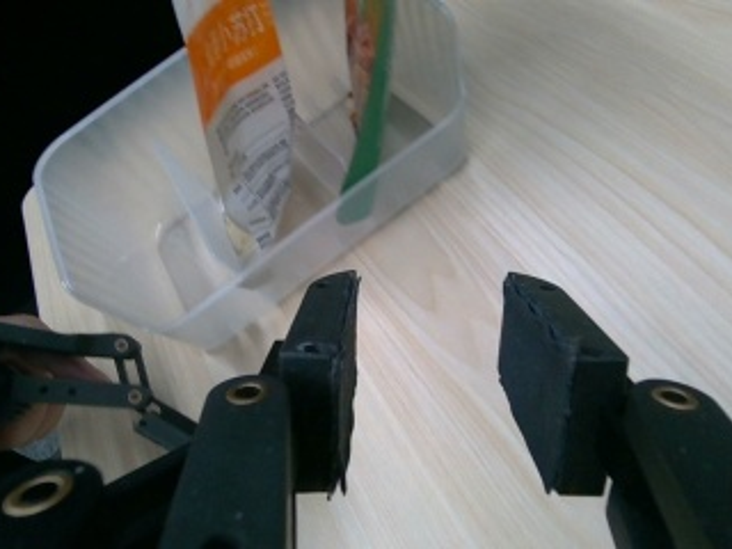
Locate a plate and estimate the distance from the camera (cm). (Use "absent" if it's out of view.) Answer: absent
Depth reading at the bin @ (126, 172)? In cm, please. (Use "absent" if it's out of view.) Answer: 33.9
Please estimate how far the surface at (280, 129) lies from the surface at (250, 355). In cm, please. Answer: 13.4
